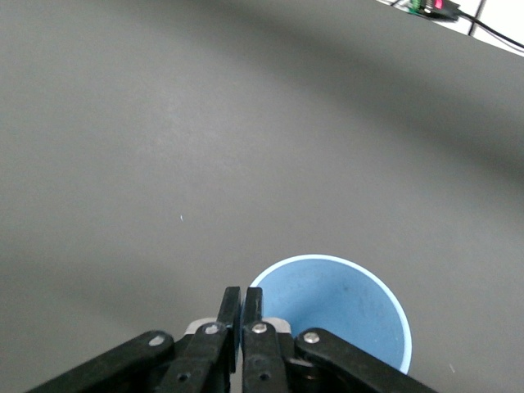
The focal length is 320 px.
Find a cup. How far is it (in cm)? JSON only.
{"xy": [326, 292], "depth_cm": 20.1}
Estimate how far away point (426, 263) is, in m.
0.475
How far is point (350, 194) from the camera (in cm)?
49.2
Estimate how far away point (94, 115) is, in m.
0.518
